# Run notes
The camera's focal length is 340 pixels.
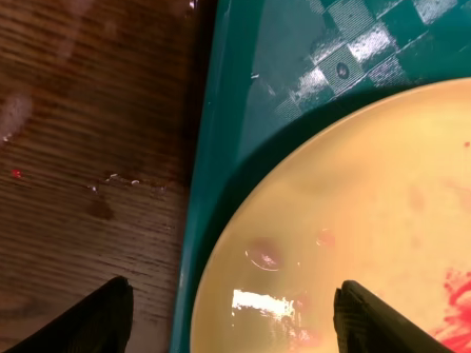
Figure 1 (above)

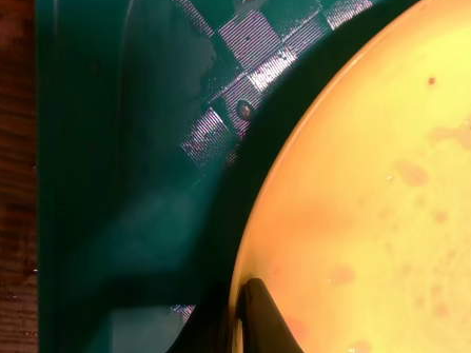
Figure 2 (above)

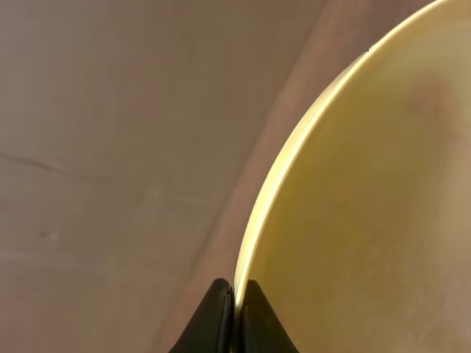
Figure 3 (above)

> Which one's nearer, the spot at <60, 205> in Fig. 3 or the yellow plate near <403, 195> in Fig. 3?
the yellow plate near <403, 195> in Fig. 3
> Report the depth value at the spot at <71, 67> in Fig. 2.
about 80 millimeters
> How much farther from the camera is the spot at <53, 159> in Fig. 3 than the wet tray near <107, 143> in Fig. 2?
338 millimeters
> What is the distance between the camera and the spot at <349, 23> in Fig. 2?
about 92 millimeters
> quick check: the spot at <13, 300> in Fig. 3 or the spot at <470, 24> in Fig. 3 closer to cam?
the spot at <470, 24> in Fig. 3
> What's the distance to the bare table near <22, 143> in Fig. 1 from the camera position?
about 123 millimeters
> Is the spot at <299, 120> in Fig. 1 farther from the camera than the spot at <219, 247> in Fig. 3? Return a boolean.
false
